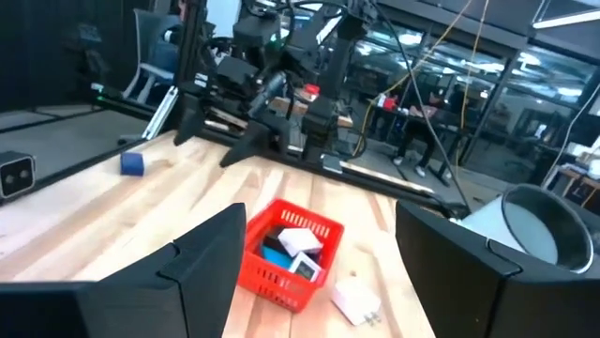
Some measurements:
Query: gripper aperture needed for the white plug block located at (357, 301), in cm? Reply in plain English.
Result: Just about 4.3 centimetres.
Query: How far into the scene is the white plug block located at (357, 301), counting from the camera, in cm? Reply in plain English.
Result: Looks like 35.2 centimetres.
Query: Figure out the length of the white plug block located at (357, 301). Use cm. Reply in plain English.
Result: Approximately 6.6 centimetres.
